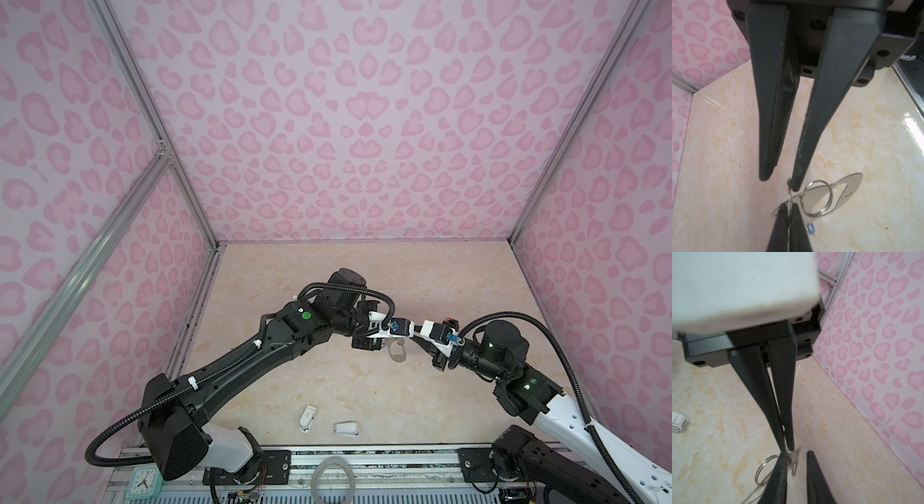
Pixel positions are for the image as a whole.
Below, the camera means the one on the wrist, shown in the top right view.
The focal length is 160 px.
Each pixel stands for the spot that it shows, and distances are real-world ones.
Q: Now find how far point <681, 215> is from point <695, 35>. Tell me briefly.
A: roughly 563 millimeters
Q: Give me the depth of point <724, 139>. Tell me briefly.
A: Looks like 497 millimeters.
Q: Please give distance of point <741, 24> from point <676, 153>. Tell me briefly.
A: Around 670 millimeters, point to point.
Q: Checking: how far is point <710, 17> from my camera right now? Tell me briefly.
A: The depth is 504 millimeters.
Q: What's nearer the camera in this picture, point <864, 121> or point <681, 215>? Tell me briefly.
A: Point <864, 121>, I think.
Q: What depth does the camera see point <695, 35> at? Tell me briefly.
A: Around 535 millimeters.
Q: What's the depth of point <676, 153> in this frame? Tell me briefly.
A: Its depth is about 574 millimeters.
Q: Distance of point <741, 24> from the lens? Tell me briefly.
A: Somewhere near 86 millimeters.
